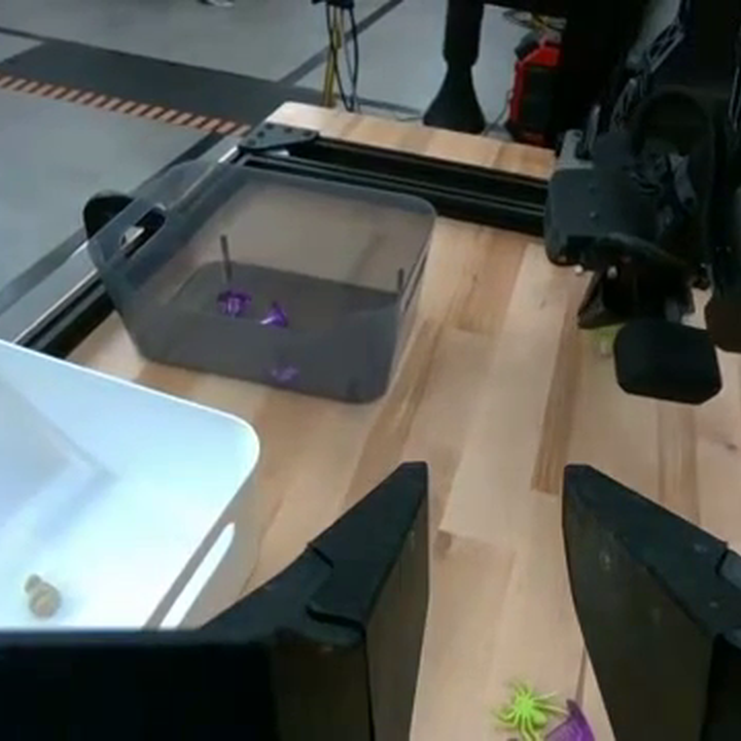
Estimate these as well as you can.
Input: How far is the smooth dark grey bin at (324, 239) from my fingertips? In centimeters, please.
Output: around 44.7 centimeters
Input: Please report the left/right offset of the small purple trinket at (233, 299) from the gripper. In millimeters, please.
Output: 160 millimeters to the left
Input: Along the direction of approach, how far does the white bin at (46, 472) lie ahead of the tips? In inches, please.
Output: around 8.9 inches
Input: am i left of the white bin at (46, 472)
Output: no
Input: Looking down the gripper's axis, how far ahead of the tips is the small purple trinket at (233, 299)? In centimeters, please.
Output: around 37.7 centimeters
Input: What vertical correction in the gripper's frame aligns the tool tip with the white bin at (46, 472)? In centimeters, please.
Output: 11.8 centimeters down
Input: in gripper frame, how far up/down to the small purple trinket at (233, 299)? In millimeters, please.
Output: 57 millimeters down
